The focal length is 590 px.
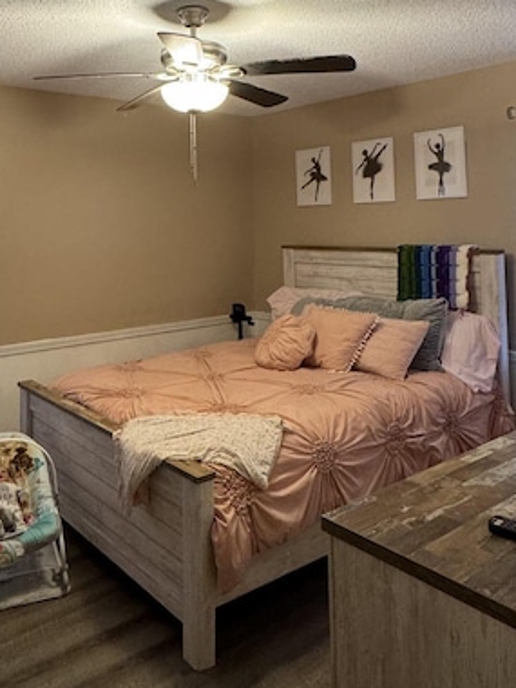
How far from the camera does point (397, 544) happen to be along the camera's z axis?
1.25m

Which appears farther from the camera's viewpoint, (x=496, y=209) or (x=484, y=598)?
(x=496, y=209)

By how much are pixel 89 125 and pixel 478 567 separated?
11.8 ft

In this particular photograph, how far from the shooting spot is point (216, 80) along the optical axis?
7.71 ft

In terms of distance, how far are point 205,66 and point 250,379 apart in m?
1.76

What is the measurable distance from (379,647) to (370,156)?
3491 millimetres

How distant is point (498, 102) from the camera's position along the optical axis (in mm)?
3537

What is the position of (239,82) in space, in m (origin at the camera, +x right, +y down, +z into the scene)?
(-0.08, -1.24, 2.57)

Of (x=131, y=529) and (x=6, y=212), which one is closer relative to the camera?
(x=131, y=529)

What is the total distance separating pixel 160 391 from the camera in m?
3.08

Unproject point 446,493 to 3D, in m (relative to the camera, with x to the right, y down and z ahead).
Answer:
(0.39, 0.29, 1.47)

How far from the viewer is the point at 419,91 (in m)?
3.85

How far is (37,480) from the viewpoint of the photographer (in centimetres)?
278

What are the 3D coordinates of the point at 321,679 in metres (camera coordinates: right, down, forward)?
(0.18, 1.09, 2.40)

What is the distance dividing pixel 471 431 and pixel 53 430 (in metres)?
2.20

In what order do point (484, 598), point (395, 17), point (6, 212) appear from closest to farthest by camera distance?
1. point (484, 598)
2. point (395, 17)
3. point (6, 212)

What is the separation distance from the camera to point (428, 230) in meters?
4.01

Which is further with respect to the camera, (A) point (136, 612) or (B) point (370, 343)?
(B) point (370, 343)

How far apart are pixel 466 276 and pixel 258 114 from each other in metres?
2.13

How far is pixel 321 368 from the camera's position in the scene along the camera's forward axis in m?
3.65

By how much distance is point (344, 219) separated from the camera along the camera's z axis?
174 inches

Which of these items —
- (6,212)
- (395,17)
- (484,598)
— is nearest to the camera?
(484,598)

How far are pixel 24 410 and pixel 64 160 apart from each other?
167 centimetres
